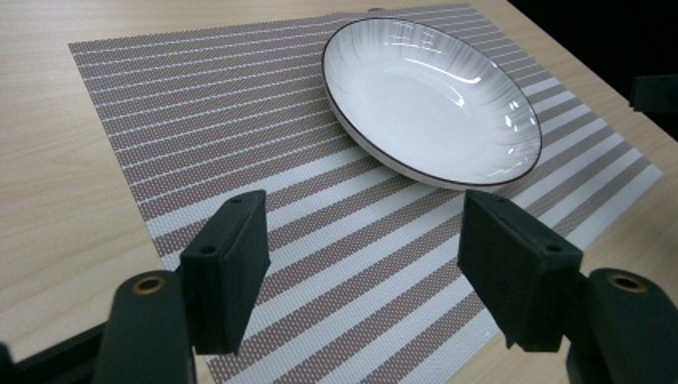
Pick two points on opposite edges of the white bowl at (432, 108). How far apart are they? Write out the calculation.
Physical size ≈ 17.6 cm
Edge pixels: (323, 53), (537, 160)
Size in pixels = √((537 - 323)² + (160 - 53)²) = 239 px
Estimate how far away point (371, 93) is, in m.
0.29
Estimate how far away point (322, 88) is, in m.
0.28
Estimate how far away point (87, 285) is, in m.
0.16
